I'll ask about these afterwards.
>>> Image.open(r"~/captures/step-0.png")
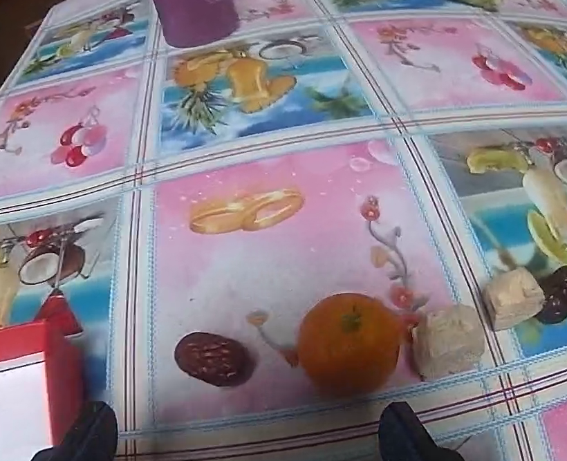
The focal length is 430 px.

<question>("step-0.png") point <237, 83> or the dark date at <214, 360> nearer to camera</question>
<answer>the dark date at <214, 360></answer>
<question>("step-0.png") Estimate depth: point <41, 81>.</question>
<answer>0.316m</answer>
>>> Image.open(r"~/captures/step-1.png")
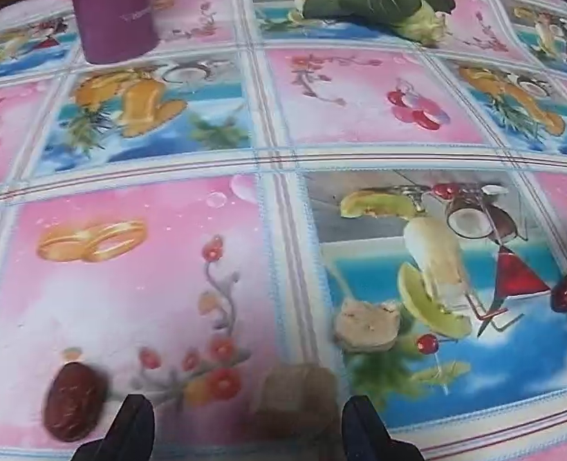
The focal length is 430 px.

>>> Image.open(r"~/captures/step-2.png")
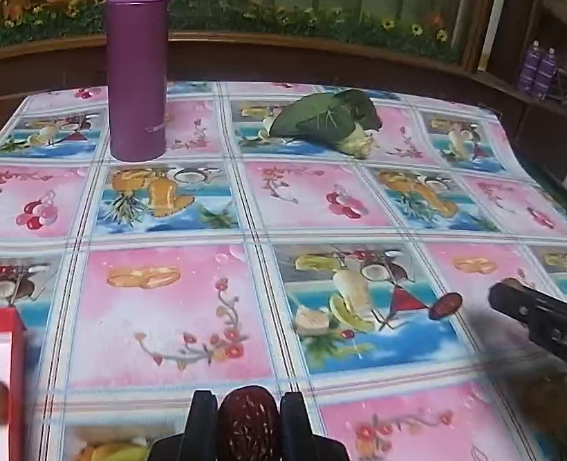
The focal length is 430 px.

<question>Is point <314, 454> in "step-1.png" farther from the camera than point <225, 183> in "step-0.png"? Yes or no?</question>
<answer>no</answer>
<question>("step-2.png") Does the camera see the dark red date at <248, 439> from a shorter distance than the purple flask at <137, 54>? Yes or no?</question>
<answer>yes</answer>
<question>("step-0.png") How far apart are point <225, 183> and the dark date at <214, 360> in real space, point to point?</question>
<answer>0.101m</answer>
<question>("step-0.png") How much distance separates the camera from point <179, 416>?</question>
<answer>0.145m</answer>
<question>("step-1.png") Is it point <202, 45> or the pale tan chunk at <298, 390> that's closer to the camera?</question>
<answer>the pale tan chunk at <298, 390></answer>
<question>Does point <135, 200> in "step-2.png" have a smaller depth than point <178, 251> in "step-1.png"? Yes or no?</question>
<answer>no</answer>
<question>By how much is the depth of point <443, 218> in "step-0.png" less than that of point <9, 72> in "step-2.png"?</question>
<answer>0.882m</answer>
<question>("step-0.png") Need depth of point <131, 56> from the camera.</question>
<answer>0.325m</answer>
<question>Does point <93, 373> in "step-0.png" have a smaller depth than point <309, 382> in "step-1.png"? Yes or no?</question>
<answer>no</answer>
